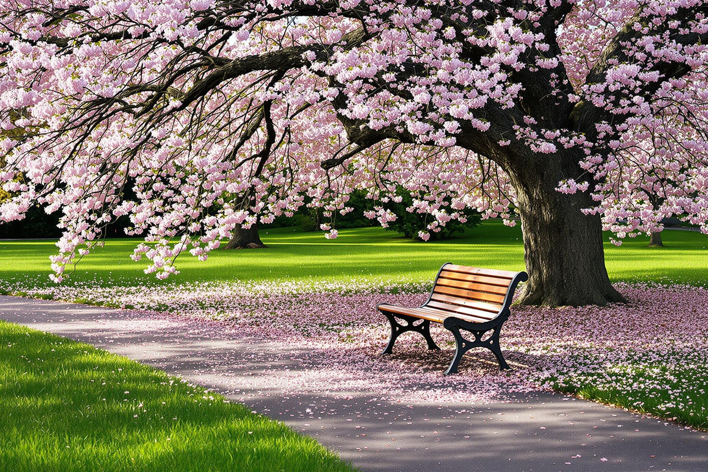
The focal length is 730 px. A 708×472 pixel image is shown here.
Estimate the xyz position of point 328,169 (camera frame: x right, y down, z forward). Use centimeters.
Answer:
(-43, -112, 1227)

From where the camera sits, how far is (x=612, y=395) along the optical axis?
6469 mm

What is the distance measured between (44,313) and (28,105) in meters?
4.44

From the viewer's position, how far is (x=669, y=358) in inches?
325

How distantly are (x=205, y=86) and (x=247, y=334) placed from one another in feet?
11.4

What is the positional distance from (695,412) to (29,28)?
817 cm

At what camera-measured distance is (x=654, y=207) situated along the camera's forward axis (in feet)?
42.9

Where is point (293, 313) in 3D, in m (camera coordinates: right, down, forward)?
(-1.05, 1.34, 12.84)

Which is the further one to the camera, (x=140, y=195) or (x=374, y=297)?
(x=374, y=297)

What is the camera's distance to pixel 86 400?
6.36 metres

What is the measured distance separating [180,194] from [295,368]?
4.43 meters

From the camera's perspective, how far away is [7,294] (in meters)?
16.0

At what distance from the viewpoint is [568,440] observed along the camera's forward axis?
5.26 meters

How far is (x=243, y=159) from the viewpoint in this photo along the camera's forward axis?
13661 millimetres

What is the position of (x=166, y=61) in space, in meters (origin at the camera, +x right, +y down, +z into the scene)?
(-2.36, -2.18, 9.16)

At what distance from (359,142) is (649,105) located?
4.47 metres

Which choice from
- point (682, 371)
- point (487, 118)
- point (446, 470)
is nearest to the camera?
point (446, 470)

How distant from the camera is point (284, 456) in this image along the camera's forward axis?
4.86 metres

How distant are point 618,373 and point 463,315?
67.4 inches

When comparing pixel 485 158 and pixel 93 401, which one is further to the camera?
pixel 485 158

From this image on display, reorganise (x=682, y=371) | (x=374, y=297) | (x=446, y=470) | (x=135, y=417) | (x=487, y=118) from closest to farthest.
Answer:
(x=446, y=470)
(x=135, y=417)
(x=682, y=371)
(x=487, y=118)
(x=374, y=297)

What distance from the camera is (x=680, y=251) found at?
33211 millimetres

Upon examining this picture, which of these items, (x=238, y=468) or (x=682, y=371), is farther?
(x=682, y=371)
